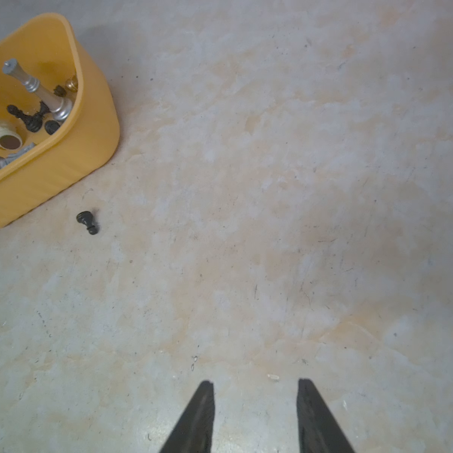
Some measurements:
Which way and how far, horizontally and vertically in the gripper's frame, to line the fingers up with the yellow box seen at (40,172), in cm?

It's 22.4 cm left and 2.7 cm up.

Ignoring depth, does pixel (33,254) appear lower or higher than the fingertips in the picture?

Pixel (33,254) is higher in the picture.

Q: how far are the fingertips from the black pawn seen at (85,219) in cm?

Estimated at 26.5 cm.

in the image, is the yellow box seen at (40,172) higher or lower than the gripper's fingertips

In the image, the yellow box seen at (40,172) appears higher than the gripper's fingertips.

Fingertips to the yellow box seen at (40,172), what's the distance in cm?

Distance is 29.8 cm.

